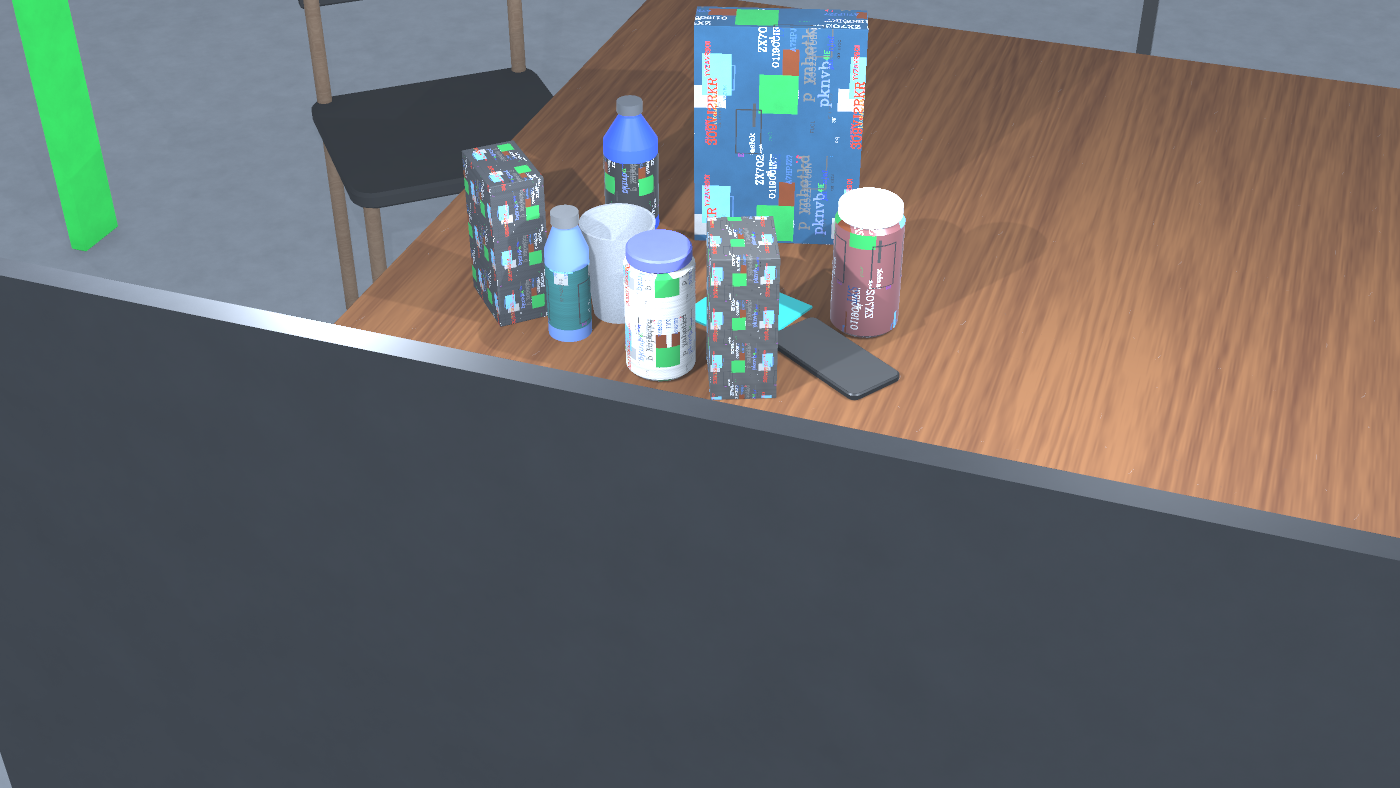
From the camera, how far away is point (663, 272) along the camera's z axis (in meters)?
1.734

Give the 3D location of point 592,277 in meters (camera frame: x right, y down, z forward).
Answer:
(-0.117, -0.127, 1.880)

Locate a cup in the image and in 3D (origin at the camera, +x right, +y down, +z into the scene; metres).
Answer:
(610,253), at (-0.096, -0.150, 1.842)

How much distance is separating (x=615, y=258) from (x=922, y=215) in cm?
45.2

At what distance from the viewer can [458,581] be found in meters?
1.185

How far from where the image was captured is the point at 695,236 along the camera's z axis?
205.2 cm

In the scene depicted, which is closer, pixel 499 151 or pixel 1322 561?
pixel 1322 561

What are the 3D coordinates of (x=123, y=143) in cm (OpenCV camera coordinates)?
(-137.6, -59.8, 411.2)

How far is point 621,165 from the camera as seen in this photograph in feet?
6.600

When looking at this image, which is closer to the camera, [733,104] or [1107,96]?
[733,104]

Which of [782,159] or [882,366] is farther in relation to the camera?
[782,159]

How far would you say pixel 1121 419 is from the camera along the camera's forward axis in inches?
69.18

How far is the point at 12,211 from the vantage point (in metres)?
3.840

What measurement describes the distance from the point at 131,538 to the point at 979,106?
4.701 ft

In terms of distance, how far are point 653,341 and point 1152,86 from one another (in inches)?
39.33

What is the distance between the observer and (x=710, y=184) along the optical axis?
6.598 ft

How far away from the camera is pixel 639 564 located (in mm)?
1118

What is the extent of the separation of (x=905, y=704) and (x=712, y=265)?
680 mm
